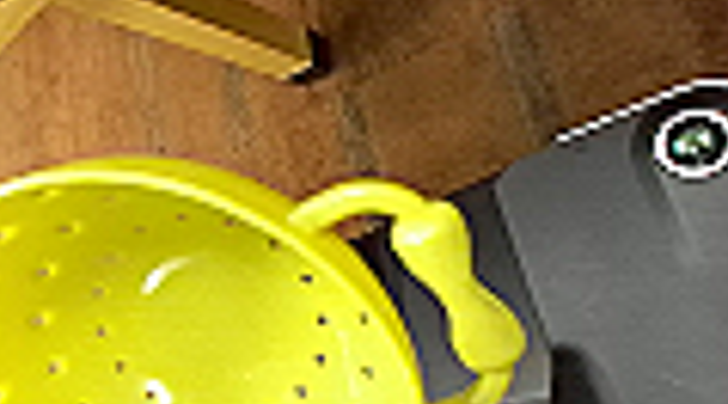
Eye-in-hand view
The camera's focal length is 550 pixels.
- the yellow perforated bowl at (x=125, y=345) z-depth: 7 inches
- pixel (x=572, y=113) camera depth: 32 inches
- pixel (x=400, y=101) z distance from camera: 38 inches
- pixel (x=253, y=284) range from camera: 7 inches
- pixel (x=125, y=278) depth (from camera): 6 inches
- pixel (x=15, y=131) distance to camera: 77 inches
- pixel (x=559, y=82) distance to camera: 32 inches
- pixel (x=700, y=309) depth from viewpoint: 18 inches
